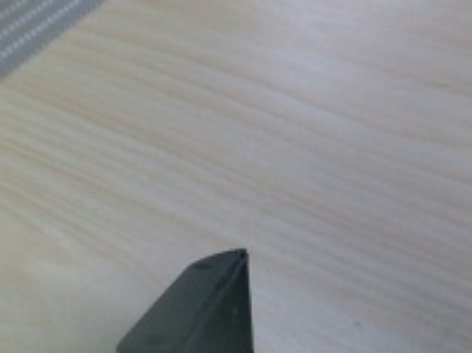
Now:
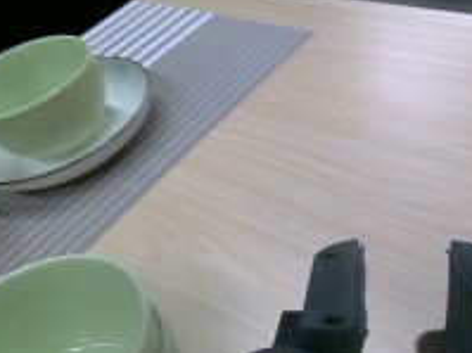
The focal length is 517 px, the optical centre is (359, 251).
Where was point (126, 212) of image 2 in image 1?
out of view
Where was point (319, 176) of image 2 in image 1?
[275, 118]
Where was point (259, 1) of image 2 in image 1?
out of view
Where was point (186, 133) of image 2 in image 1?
[19, 31]
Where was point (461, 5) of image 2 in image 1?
out of view
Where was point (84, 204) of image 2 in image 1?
out of view
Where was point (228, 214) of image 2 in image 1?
[105, 181]
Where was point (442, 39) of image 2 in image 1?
out of view
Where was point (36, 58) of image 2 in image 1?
out of view
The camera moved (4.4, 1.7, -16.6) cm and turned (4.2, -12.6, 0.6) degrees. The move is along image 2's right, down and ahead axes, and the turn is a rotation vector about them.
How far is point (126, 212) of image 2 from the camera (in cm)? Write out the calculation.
In image 1: out of view, so can't triangulate
Depth: about 41.1 cm
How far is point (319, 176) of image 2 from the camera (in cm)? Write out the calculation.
In image 1: (275, 118)
Lens distortion: small
With the camera's turn undone = (275, 118) rotated by (-4.2, 12.6, -0.6) degrees = (389, 159)
Parallax in x = 389 - 319 = 70 px
Pixels from centre = 389 - 359 = 30 px
Depth = (focal length * move right - pixels from centre * move ahead) / parallax = (517 * 4.4 - 30 * (-16.6)) / 70 = (2274.8 - (-498)) / 70 = 2772.8 / 70 = 39.6 cm
